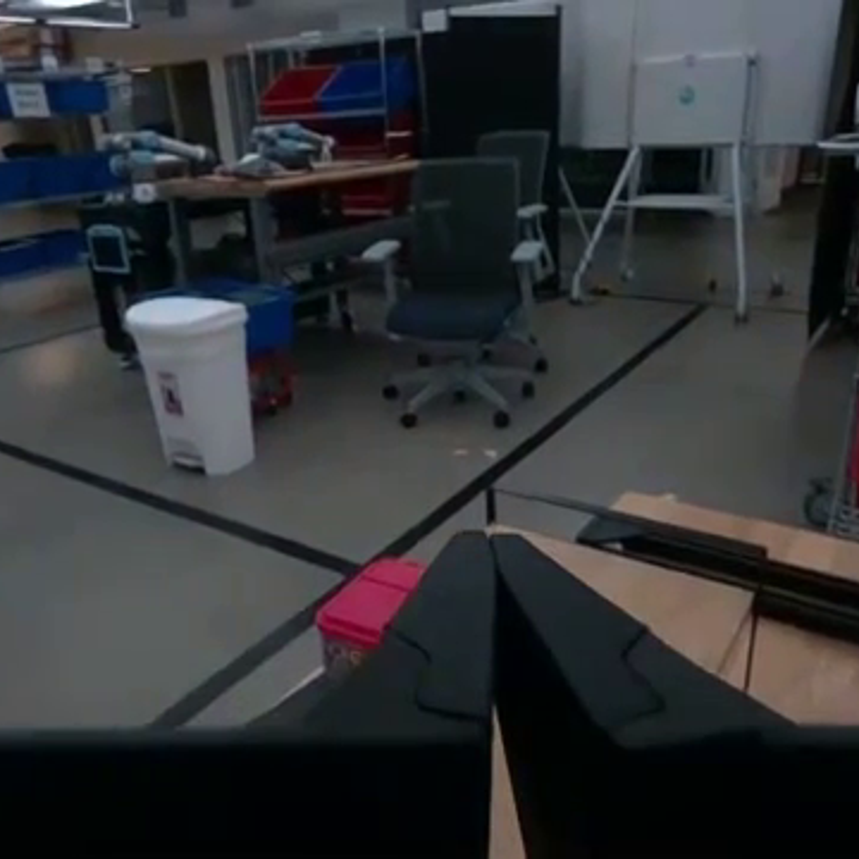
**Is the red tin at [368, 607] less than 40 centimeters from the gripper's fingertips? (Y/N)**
Y

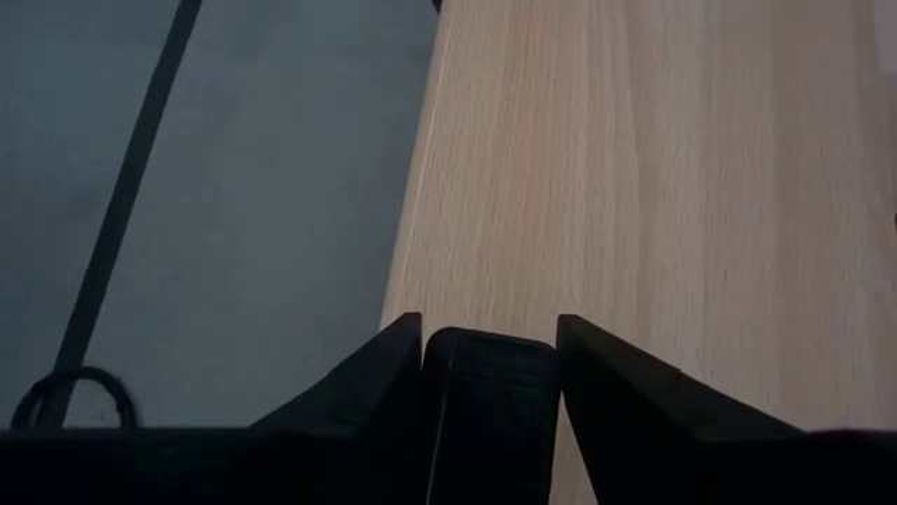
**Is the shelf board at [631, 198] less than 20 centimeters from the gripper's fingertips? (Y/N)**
Y

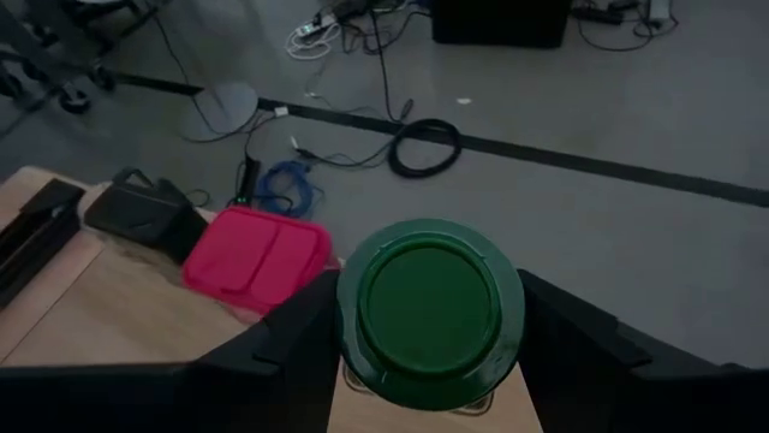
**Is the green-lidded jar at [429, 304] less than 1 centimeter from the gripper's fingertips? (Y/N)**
N

